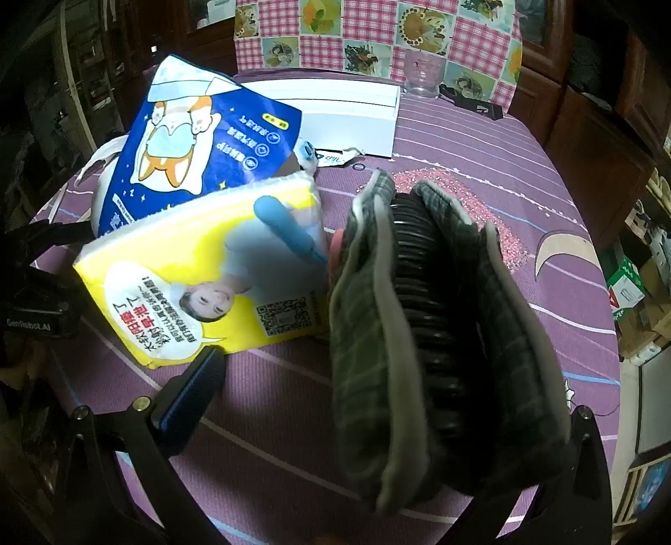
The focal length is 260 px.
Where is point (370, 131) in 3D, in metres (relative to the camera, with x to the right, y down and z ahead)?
(0.032, -0.123, 0.191)

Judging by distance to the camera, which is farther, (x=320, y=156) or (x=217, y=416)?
(x=320, y=156)

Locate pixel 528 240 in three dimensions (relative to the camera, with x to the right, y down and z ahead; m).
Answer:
(0.164, -0.031, 0.169)

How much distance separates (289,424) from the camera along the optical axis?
0.101 meters

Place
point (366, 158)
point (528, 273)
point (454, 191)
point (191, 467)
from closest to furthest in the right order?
point (191, 467), point (528, 273), point (454, 191), point (366, 158)

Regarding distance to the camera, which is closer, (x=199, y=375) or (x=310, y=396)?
(x=199, y=375)

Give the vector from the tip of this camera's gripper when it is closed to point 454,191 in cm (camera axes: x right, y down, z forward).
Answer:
(10.7, -11.2, 7.3)

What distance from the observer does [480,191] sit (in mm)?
204

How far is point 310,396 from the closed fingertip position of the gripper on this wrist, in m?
0.030

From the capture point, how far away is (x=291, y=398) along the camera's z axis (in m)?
0.108

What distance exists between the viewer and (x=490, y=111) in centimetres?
34.7

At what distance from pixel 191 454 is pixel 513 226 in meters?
0.272

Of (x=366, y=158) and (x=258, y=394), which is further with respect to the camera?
(x=366, y=158)

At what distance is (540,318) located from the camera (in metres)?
0.128

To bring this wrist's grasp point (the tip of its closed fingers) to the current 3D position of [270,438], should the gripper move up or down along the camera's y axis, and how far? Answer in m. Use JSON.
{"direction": "down", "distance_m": 0.036}

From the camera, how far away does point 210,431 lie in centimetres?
9.7

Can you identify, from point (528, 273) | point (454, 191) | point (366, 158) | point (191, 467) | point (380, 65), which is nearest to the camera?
point (191, 467)

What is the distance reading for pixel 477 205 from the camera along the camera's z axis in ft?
0.628

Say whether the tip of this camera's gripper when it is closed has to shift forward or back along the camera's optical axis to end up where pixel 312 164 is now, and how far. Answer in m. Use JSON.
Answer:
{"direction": "forward", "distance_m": 0.056}

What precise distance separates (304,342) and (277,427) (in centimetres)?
4.3

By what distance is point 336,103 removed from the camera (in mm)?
336

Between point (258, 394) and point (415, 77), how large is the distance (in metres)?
0.539

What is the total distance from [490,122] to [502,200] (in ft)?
0.930

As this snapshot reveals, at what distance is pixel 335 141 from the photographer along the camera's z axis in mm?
209

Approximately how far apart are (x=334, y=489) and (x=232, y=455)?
4.8cm

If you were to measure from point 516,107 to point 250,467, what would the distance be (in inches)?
29.05

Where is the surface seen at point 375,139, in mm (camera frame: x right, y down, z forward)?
(37, -117, 196)
